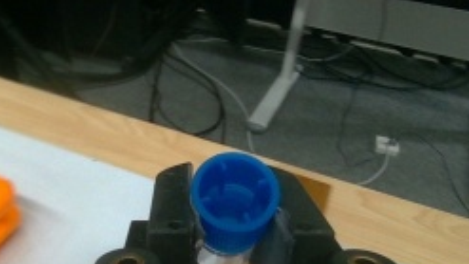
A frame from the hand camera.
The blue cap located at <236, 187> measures 17 millimeters across.
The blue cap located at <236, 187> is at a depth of 88 millimeters.
